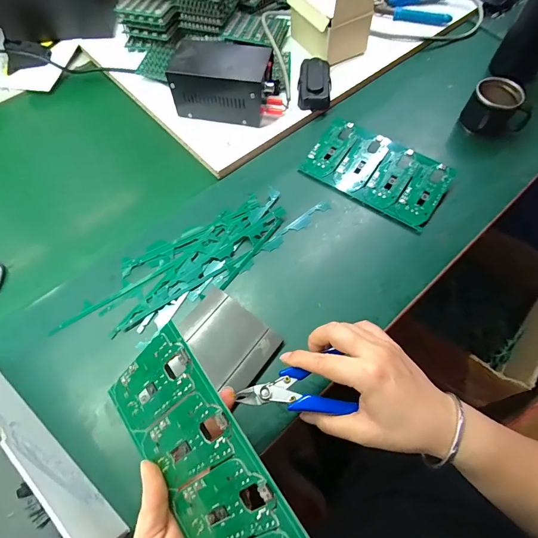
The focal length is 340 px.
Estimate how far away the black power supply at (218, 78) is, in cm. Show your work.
Endpoints: (165, 73), (264, 87)
Real size ≈ 14.9 cm
Size in the image = √((264 − 165)² + (87 − 73)²) = 100 px
Depth = focal length × real size / size in the image = 340 × 14.9 / 100 = 50.7 cm
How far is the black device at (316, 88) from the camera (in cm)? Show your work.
Endpoints: (314, 57), (314, 112)
Real size ≈ 8.8 cm
Size in the image = 112 − 57 = 55 px
Depth = focal length × real size / size in the image = 340 × 8.8 / 55 = 54.4 cm
